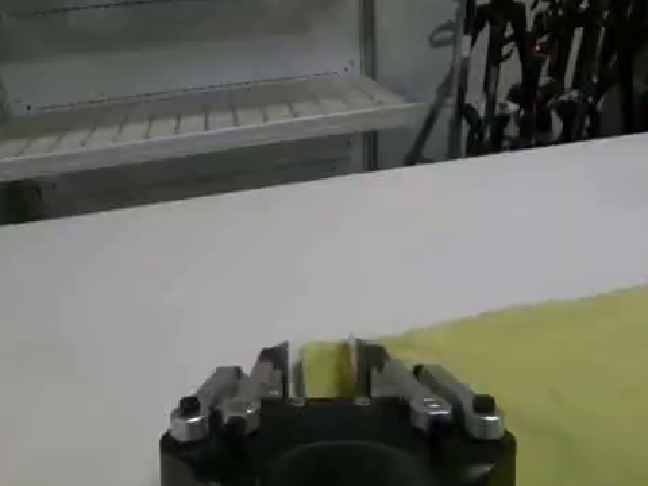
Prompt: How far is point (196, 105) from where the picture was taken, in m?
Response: 0.987 metres

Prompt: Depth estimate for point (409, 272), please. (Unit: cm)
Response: 29.3 centimetres

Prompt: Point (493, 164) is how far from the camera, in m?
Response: 0.447 metres

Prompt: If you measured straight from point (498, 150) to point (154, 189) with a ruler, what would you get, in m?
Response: 0.862 metres

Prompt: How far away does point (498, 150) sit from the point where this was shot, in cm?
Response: 104.4 centimetres

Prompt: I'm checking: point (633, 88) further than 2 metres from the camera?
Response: No

